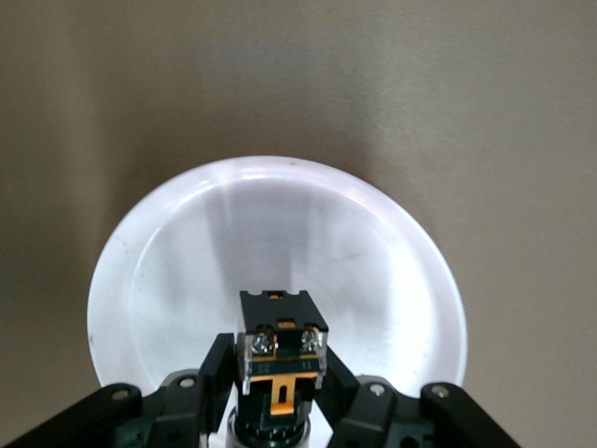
**Pick the farther one: pixel x=118, y=427 or pixel x=381, y=218. Answer in a sentence.**
Measured from the camera, the farther of pixel x=118, y=427 and pixel x=381, y=218 is pixel x=381, y=218.

**how far away is pixel x=469, y=57 from pixel x=304, y=156
Measure in m. Round it. Answer in a sentence.**
Measured point to point, pixel x=304, y=156 and pixel x=469, y=57 are 0.09 meters apart.

**Using depth, how far is pixel x=118, y=427 from pixel x=476, y=240 (m)? Round it. Answer in a sentence.**
Going straight from pixel x=118, y=427 to pixel x=476, y=240 covers 0.17 meters.

**Is pixel x=469, y=57 more distant from the camera than 0.09 meters? True or false?**
True

**How far from the camera would you say pixel x=16, y=108 is (m)? Round it. Answer in a sentence.**
The estimated depth of pixel x=16, y=108 from the camera is 0.18 meters.

